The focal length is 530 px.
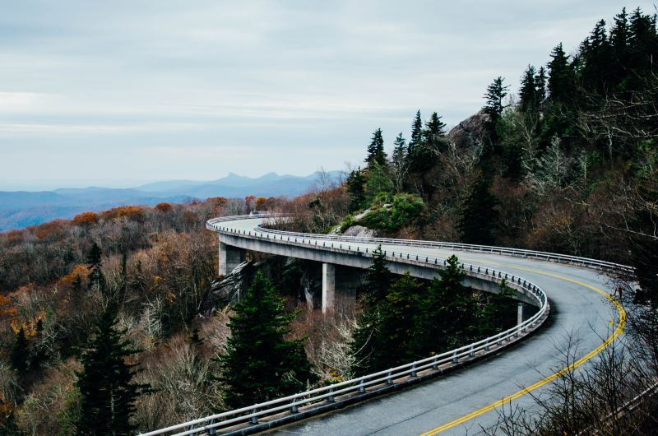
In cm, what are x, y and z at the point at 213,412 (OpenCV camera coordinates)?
(-753, 1268, 3466)

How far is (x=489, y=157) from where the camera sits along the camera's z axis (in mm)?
76062

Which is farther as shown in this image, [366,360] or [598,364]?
[366,360]

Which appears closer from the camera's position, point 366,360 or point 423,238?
point 366,360

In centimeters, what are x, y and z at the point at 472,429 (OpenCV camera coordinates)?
(424, 626, 1572)

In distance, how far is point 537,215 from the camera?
182 feet

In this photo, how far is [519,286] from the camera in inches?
1428

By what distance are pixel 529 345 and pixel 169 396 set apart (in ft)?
86.3

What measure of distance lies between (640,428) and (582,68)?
74.7 meters

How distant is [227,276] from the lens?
248 feet

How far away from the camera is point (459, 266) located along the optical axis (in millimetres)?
42406

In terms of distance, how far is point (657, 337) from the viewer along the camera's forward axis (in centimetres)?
1418

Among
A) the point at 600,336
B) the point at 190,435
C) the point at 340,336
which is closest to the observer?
the point at 190,435

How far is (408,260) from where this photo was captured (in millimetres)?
48125

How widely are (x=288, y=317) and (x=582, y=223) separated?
35.8m

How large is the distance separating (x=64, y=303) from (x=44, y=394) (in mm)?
28952

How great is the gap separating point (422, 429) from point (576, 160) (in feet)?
181

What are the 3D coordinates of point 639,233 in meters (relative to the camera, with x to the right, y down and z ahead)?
(6.39, 0.31, 10.95)

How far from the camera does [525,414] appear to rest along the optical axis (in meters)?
16.7

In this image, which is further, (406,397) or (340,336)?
(340,336)

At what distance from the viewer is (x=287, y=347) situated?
24.4 meters

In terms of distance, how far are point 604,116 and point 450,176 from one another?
66052mm

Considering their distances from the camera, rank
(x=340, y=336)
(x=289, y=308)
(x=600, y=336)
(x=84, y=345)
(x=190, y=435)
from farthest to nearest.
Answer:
(x=289, y=308), (x=84, y=345), (x=340, y=336), (x=600, y=336), (x=190, y=435)
